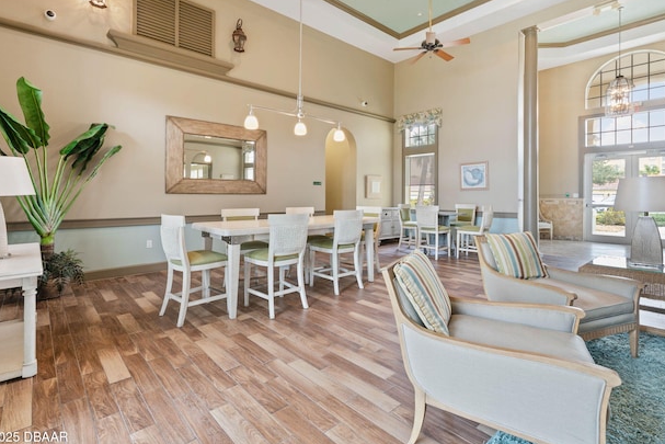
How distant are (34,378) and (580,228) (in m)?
10.2

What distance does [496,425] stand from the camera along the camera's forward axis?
128 centimetres

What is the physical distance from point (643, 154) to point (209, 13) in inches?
366

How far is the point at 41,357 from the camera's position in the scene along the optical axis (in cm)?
220

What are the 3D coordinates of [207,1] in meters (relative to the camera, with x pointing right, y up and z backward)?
(-1.88, 3.31, -5.00)

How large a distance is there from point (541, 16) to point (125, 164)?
7129 mm

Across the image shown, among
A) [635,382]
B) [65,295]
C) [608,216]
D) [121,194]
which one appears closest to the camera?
[635,382]

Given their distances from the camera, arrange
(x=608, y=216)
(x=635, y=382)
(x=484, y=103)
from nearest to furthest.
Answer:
(x=635, y=382) → (x=484, y=103) → (x=608, y=216)

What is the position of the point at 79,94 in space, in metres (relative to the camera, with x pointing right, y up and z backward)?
(-3.13, 1.57, -4.08)

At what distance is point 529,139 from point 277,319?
5472mm

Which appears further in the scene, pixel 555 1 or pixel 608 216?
pixel 608 216

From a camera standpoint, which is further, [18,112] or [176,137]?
[176,137]

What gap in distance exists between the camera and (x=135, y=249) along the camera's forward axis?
4.59m

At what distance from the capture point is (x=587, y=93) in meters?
8.07

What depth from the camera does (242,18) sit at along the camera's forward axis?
5.40 meters

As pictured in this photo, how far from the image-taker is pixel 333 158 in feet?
26.9

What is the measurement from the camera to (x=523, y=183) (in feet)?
19.7

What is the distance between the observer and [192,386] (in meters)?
1.90

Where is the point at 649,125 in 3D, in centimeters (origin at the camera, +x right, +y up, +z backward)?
(699, 213, -740)

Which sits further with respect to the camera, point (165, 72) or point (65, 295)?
point (165, 72)

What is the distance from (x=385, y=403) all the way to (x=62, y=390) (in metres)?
1.79

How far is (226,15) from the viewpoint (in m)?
5.21

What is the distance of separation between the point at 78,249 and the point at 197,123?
7.67 ft
